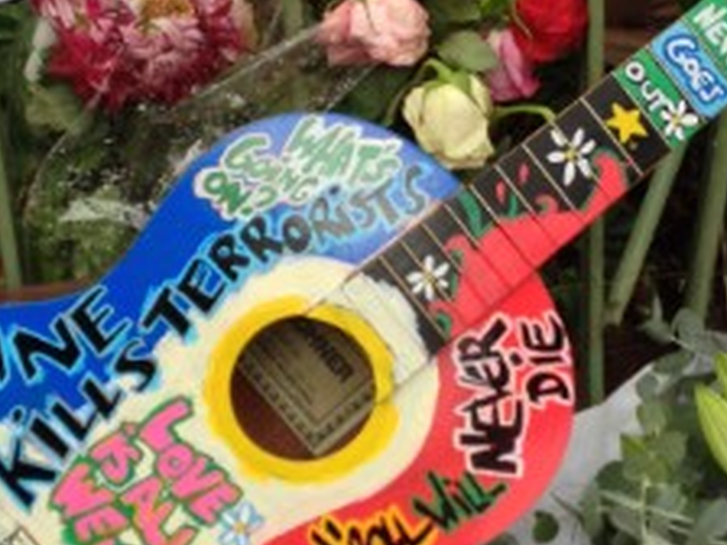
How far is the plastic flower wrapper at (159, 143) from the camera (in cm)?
108.8
